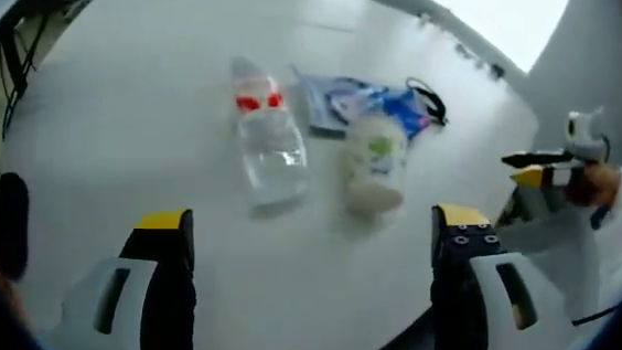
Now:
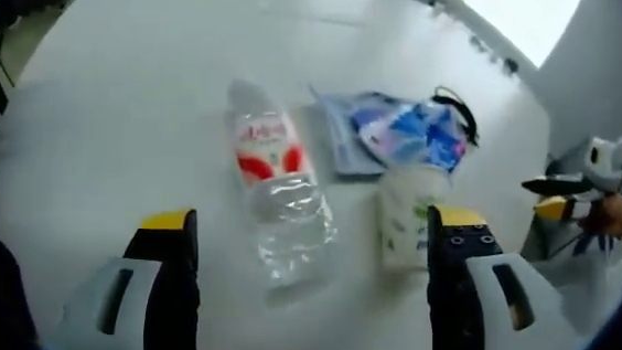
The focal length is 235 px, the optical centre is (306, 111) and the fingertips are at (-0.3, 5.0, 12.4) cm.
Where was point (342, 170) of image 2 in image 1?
[315, 124]
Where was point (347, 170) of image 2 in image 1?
[320, 125]
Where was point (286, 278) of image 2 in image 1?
[269, 198]
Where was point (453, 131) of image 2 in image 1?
[416, 108]
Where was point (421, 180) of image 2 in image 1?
[376, 126]
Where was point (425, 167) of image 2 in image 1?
[380, 118]
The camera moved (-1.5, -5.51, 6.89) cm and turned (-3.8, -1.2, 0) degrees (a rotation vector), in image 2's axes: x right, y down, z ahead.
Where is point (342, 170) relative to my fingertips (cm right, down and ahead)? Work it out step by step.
In image 1: (315, 124)
Lens distortion: small
With the camera's turn undone = (315, 124) rotated by (3.8, 1.2, 0) degrees = (320, 108)
Shift in y = 108 − 170 = -62 px
Pixels from centre = 108 − 111 = -3 px
Depth = (focal length × move down − pixels from centre × move ahead) ÷ shift = (235 × (-5.51) − (-3) × 6.89) ÷ (-62) = (-1294.85 − (-20.67)) ÷ (-62) = -1274.18 ÷ (-62) = 20.6 cm
Right of the camera ≈ 3.2 cm
Down from the camera ≈ 5.3 cm
From the fingertips = (right, down, depth) − fingertips = (3.2, 5.3, 20.6) − (-0.3, 5.0, 12.4) = (3.5, 0.3, 8.2) cm
Is that point where the fingertips would close? no
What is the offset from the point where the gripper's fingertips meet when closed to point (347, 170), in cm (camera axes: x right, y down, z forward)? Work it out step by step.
In image 1: (320, 125)
Lens distortion: small
With the camera's turn undone = (320, 125) rotated by (3.8, 1.2, 0) degrees = (325, 109)
Shift in y = 109 − 170 = -61 px
Pixels from centre = 109 − 111 = -2 px
Depth = (focal length × move down − pixels from centre × move ahead) ÷ shift = (235 × (-5.51) − (-2) × 6.89) ÷ (-61) = (-1294.85 − (-13.78)) ÷ (-61) = -1281.07 ÷ (-61) = 21.0 cm
Right of the camera ≈ 3.8 cm
Down from the camera ≈ 5.5 cm
From the fingertips = (right, down, depth) − fingertips = (3.8, 5.5, 21.0) − (-0.3, 5.0, 12.4) = (4.1, 0.5, 8.6) cm
Is that point where the fingertips would close? no
